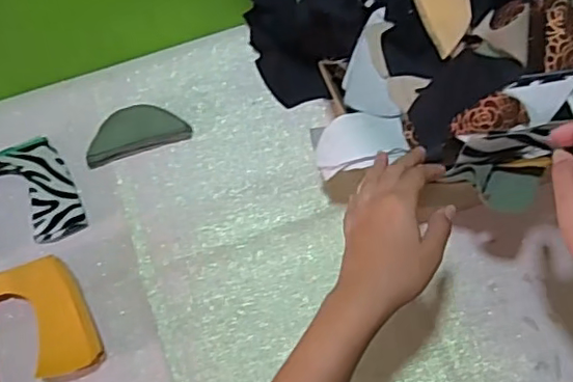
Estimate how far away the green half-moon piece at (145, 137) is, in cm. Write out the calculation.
Edge pixels: (85, 159), (191, 126)
Physical span ≈ 12.6 cm
Span in the image = √((191 - 85)² + (159 - 126)²) = 111 px
Focal length ≈ 600 px
Distance from the camera = focal length · physical span / span in the image = 600 · 12.6 / 111 = 68.1 cm
